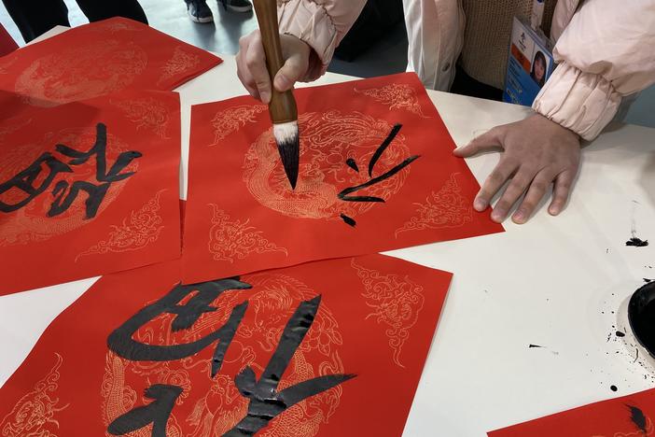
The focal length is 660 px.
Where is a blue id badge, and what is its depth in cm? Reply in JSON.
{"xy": [527, 63], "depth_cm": 86.3}
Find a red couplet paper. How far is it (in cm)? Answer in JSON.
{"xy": [337, 180], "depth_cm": 78.0}
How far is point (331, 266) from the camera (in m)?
0.692
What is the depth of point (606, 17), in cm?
72.0
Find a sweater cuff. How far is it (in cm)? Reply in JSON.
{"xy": [578, 101], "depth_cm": 75.8}
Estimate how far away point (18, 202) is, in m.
0.804
